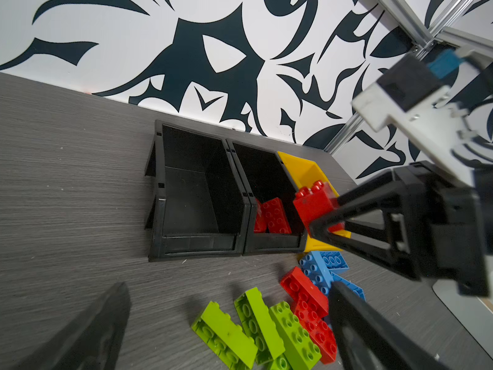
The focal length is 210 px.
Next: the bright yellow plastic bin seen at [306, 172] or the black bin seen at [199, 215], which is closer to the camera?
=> The black bin is closer to the camera.
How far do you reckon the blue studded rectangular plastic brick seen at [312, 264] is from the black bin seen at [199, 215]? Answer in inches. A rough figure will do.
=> About 8 inches apart.
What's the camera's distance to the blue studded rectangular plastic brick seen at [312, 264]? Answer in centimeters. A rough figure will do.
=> Roughly 34 centimeters from the viewpoint.
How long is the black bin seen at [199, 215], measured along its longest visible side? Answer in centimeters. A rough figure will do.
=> Around 19 centimeters long.
